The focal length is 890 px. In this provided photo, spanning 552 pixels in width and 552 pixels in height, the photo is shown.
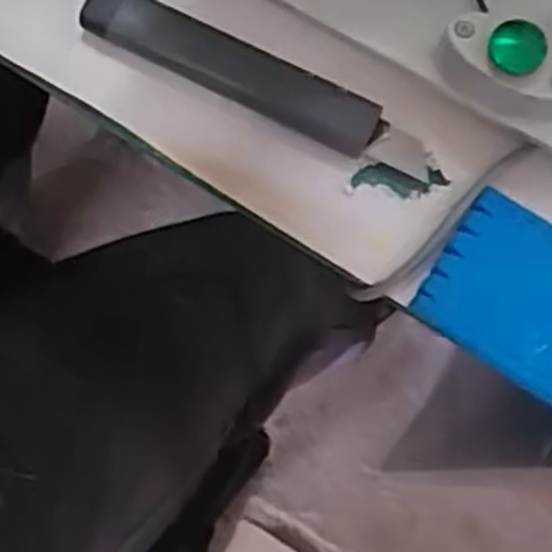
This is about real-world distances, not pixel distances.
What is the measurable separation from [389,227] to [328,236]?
0.089ft

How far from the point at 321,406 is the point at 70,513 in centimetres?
63.1

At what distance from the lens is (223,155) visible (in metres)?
0.403

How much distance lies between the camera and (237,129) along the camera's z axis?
1.338 ft

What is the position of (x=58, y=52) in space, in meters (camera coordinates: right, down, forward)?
(-0.101, -0.103, 0.407)

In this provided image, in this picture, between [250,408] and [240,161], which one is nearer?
[240,161]

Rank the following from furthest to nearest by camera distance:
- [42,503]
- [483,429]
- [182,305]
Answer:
1. [483,429]
2. [182,305]
3. [42,503]

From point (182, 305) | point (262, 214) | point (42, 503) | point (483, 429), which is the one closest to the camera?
point (262, 214)

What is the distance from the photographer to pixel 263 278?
23.96 inches

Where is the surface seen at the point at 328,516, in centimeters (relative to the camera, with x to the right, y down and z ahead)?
(6.4, 29.8, 110.6)

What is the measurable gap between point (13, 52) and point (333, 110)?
5.86 inches

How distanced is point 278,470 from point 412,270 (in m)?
0.761

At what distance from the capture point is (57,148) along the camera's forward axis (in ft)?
3.932

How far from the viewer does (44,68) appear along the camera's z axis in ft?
1.322

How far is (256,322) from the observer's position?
605mm

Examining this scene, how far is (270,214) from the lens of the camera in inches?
15.73

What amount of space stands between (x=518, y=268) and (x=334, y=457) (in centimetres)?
77.1

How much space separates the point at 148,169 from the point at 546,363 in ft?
3.105

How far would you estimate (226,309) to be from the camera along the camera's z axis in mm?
604

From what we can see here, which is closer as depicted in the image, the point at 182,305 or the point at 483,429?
the point at 182,305

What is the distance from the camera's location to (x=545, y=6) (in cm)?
41.0

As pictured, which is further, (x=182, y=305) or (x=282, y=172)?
(x=182, y=305)

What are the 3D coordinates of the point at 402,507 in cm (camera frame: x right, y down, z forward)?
(15.6, 28.7, 111.2)
